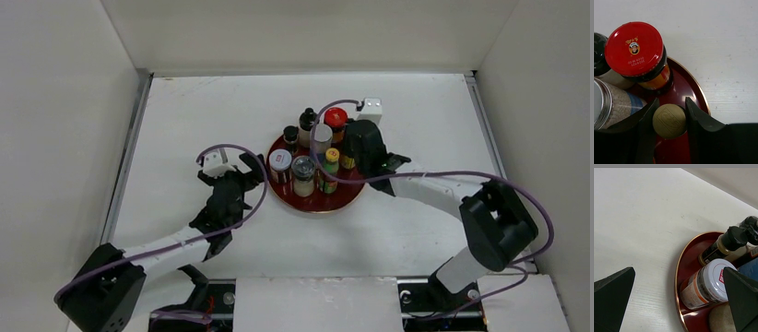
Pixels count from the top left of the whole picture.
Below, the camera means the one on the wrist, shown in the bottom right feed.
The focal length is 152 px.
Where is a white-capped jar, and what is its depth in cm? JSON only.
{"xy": [711, 282], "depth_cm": 19.8}
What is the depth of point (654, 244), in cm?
30.4
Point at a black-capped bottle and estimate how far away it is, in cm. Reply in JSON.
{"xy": [732, 238], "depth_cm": 25.1}
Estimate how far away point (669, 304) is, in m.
0.261
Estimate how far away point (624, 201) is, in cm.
32.0
